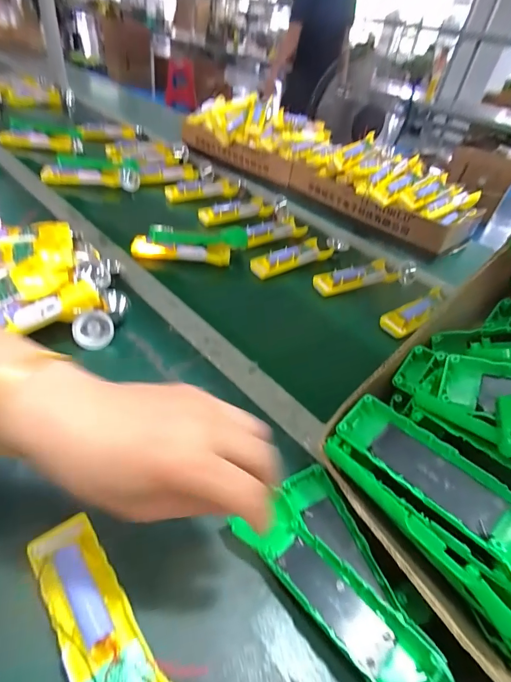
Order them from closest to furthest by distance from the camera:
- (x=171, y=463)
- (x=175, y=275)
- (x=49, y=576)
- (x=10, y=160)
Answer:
(x=171, y=463), (x=49, y=576), (x=175, y=275), (x=10, y=160)

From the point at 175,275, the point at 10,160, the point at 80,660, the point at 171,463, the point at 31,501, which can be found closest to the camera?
the point at 171,463

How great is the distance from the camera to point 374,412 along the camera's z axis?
300 millimetres

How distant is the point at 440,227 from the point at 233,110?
25.43 inches

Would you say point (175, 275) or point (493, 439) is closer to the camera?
point (493, 439)

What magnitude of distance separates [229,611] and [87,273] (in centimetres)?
42.7

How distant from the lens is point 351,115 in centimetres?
116.8

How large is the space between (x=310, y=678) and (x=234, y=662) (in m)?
0.05

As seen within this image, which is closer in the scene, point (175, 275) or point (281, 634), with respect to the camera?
point (281, 634)

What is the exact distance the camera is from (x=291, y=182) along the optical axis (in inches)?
35.81

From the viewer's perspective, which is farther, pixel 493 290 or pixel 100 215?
pixel 100 215

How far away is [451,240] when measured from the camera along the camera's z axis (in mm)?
722

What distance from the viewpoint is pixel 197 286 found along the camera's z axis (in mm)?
656

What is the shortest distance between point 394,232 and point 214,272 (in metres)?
0.40

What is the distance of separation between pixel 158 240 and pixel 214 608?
1.685ft

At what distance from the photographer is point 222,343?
48.4cm

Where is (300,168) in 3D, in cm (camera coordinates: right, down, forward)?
(10.9, -42.0, 88.6)

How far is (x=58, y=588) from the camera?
24.8 cm

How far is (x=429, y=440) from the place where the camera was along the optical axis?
273 millimetres

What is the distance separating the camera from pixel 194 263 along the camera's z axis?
0.63 m

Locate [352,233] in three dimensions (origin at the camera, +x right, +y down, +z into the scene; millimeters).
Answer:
(226, -251, 856)

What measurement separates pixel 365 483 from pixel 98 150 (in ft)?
3.57

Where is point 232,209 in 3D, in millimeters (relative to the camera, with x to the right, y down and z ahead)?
(-48, -275, 761)
